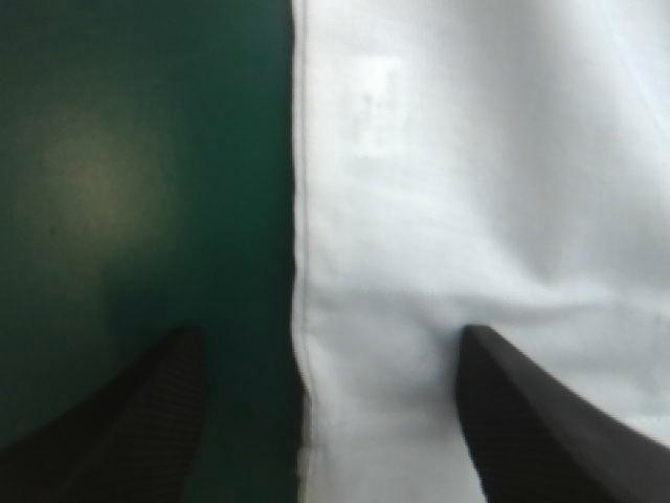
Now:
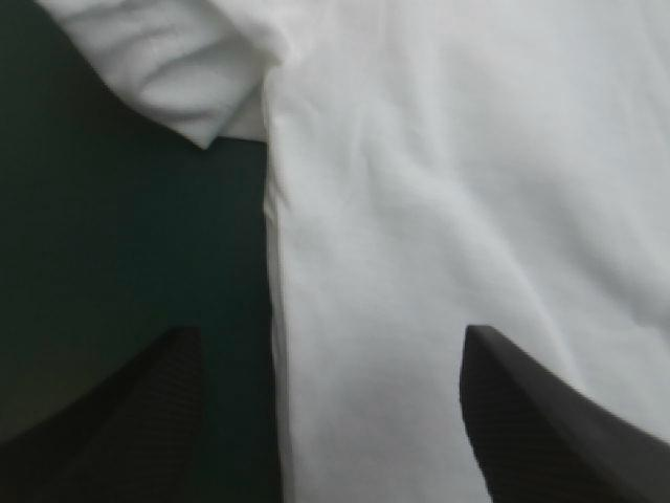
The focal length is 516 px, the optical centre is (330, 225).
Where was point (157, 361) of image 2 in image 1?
on the gripper
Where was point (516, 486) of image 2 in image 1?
on the gripper
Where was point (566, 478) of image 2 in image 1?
on the gripper
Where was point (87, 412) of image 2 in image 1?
on the gripper
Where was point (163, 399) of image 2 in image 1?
on the gripper
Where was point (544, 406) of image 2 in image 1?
on the gripper
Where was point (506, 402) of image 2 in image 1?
on the gripper
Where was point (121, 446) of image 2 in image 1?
on the gripper
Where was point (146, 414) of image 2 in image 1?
on the gripper
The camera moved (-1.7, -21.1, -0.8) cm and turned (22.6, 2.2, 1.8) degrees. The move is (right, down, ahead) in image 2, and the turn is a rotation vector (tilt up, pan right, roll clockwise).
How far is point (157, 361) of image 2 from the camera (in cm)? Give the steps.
Match in image 1: it moves with the camera, so can't triangulate
Estimated depth ≈ 9.7 cm
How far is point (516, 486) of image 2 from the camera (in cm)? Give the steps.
Match in image 1: it moves with the camera, so can't triangulate
Estimated depth ≈ 9.1 cm
